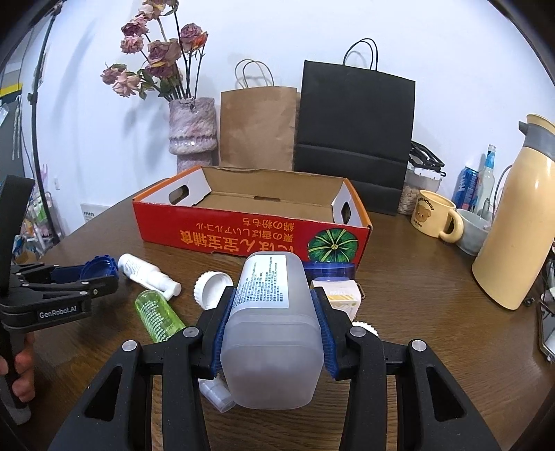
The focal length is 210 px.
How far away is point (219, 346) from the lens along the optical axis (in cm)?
7.0

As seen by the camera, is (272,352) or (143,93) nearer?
(272,352)

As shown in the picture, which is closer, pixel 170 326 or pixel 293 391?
pixel 293 391

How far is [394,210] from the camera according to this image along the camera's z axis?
1.423 ft

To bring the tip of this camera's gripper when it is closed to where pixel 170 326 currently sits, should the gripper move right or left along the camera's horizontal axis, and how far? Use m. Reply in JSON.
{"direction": "left", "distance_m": 0.083}

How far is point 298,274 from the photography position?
4.40 inches

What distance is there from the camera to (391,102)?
1.085 feet

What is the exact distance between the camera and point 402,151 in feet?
1.22

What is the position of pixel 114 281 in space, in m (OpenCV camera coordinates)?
(-0.163, 0.047, 0.168)

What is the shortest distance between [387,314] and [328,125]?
14.55 inches

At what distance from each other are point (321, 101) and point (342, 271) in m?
0.36

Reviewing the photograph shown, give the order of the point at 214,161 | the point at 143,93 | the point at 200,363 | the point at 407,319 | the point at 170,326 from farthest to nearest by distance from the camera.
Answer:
the point at 214,161 → the point at 143,93 → the point at 407,319 → the point at 170,326 → the point at 200,363

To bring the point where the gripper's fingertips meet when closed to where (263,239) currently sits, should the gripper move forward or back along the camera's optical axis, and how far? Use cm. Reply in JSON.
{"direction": "forward", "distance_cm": 12.0}

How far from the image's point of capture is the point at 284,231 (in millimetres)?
238

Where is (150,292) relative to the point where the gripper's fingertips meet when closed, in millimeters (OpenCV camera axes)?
(-117, 17, 41)

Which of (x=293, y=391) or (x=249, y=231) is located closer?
(x=293, y=391)

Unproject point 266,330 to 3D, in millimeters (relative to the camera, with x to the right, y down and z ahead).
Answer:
(-3, 35, 73)

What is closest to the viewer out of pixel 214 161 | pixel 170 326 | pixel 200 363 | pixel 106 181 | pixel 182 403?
pixel 182 403

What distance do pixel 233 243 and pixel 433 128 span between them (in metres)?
0.59

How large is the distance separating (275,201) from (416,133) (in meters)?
0.43

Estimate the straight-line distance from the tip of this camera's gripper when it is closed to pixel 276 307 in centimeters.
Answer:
4.7

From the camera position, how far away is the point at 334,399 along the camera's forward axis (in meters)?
0.12

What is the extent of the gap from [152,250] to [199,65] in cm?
52.5

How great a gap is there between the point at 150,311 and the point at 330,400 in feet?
0.54

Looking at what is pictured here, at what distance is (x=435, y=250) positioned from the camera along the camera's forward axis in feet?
1.03

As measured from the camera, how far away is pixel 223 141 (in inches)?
20.14

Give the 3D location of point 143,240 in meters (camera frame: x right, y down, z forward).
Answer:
(-0.211, 0.008, 0.298)
